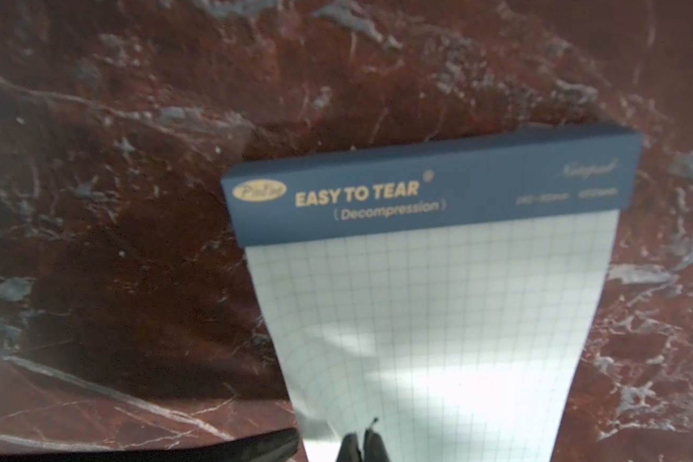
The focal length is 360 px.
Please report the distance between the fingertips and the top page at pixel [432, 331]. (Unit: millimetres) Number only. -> 40
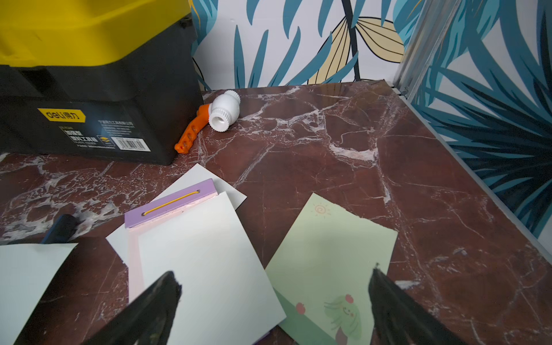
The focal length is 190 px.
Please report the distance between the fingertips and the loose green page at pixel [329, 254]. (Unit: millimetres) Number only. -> 107
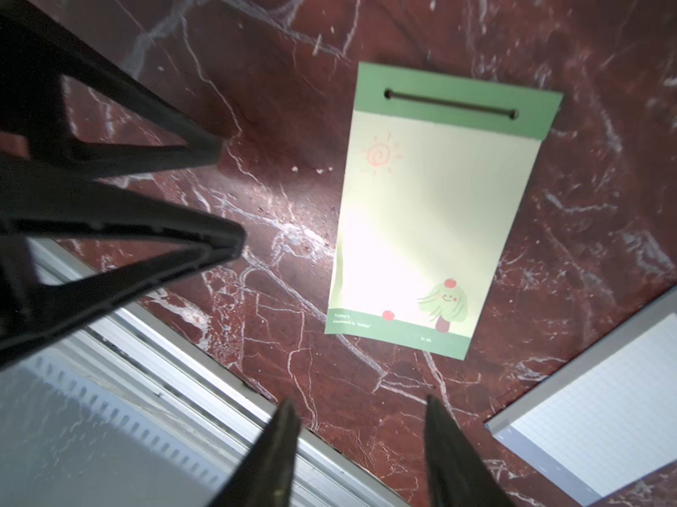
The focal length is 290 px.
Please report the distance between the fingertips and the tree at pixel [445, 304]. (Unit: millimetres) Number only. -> 96
